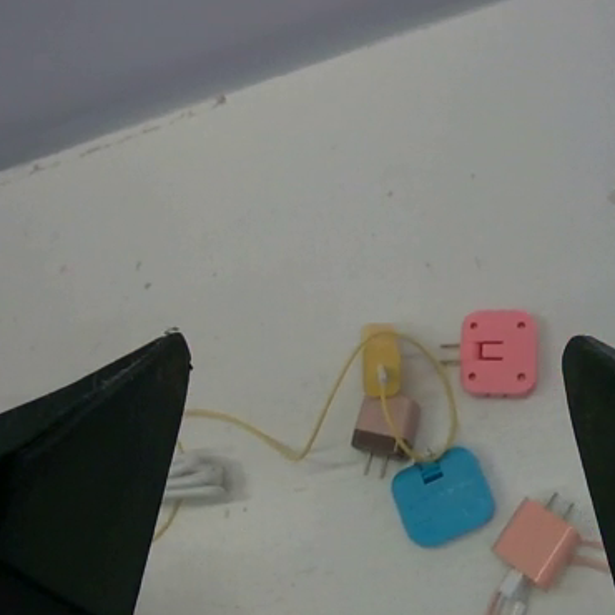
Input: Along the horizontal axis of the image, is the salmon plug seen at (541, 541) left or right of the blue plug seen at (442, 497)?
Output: right
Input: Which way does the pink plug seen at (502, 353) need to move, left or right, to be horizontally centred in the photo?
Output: left
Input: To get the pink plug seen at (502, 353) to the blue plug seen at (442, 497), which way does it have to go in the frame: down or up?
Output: down
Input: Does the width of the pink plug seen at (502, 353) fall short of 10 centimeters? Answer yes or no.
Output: yes
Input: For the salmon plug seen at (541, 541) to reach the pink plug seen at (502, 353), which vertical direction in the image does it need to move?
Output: up
